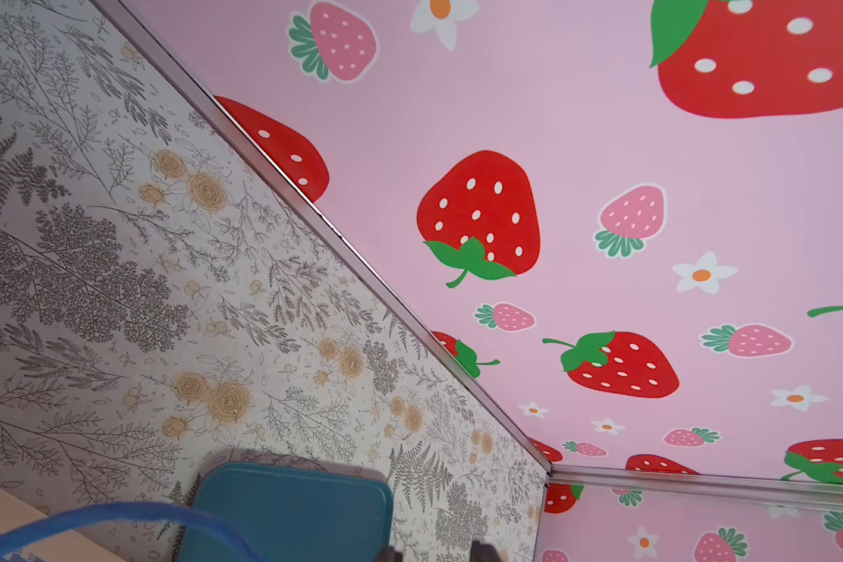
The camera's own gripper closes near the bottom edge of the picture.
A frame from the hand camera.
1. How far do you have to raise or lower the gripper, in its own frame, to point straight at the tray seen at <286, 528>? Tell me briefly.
Shift 29.8 centimeters down.
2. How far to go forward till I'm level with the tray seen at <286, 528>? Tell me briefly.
About 24.4 centimeters, forward only.
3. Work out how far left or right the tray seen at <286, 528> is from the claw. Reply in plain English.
17.4 centimeters left to line up with the tray seen at <286, 528>.
